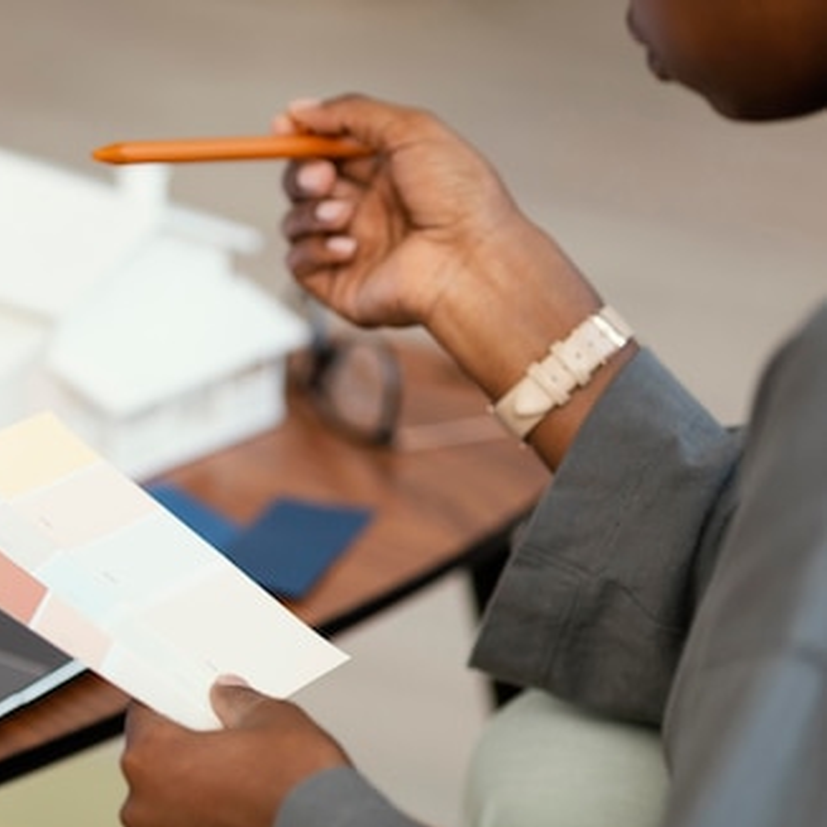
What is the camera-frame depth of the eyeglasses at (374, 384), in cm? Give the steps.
Edges: (292, 291), (505, 437)
Real span across the view ≈ 12.9 cm
Span in pixels = √((505 − 292)² + (437 − 291)²) = 258 px
Focal length ≈ 4350 px
Distance = focal length × real span / span in pixels = 4350 × 12.9 / 258 = 217.5 cm
